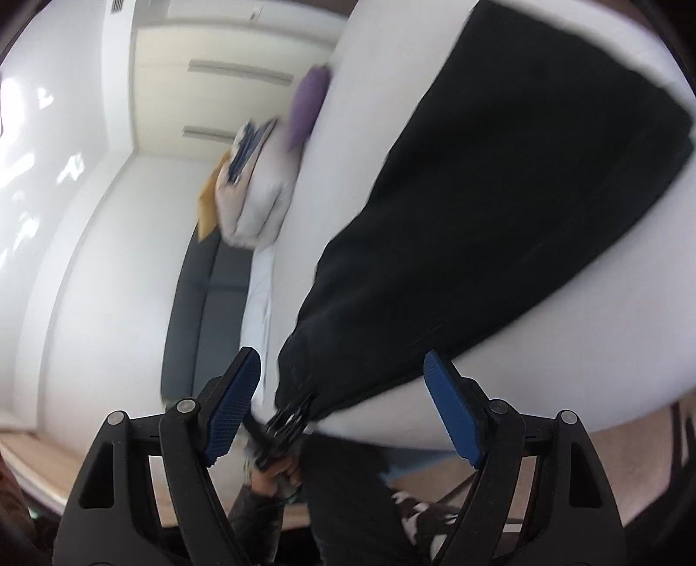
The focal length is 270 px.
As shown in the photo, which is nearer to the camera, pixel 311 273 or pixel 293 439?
pixel 293 439

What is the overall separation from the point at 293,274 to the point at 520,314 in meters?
0.599

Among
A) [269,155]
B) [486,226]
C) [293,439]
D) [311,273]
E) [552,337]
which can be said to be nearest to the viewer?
[552,337]

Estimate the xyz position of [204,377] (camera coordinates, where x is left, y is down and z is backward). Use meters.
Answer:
(0.849, 0.577, -1.360)

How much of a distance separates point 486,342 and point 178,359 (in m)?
1.731

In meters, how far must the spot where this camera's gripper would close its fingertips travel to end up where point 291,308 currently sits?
0.489

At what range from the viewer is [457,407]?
7.4cm

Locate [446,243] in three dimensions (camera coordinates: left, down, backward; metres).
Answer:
(-0.059, -0.022, -0.152)

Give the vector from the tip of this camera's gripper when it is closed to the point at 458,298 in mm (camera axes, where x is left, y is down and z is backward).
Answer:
(-61, -26, -12)

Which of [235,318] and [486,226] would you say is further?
[235,318]

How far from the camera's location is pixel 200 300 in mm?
1615

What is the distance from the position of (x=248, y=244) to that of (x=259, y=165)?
532 mm

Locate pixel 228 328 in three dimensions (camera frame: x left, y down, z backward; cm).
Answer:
(75.6, 31.0, -157.2)

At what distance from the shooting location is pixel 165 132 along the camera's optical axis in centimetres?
204.9

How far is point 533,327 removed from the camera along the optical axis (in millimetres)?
91

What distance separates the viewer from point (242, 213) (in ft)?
3.885

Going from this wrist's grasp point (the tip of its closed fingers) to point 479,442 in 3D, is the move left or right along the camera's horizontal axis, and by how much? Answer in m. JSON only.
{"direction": "right", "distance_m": 0.035}

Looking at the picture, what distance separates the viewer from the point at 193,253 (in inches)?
69.25

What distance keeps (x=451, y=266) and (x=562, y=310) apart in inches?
2.98

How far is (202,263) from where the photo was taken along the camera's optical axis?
1747 mm

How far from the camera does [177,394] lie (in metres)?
1.242

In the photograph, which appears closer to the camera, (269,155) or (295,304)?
(295,304)

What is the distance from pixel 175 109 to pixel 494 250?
9.946ft

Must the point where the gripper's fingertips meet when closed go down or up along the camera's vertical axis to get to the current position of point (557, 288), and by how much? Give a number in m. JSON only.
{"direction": "up", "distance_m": 0.033}

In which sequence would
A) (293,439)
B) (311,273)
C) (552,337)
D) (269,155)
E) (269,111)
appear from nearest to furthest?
(552,337) < (293,439) < (311,273) < (269,155) < (269,111)

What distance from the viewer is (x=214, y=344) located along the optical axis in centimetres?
149.6

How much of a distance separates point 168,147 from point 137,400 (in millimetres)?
2562
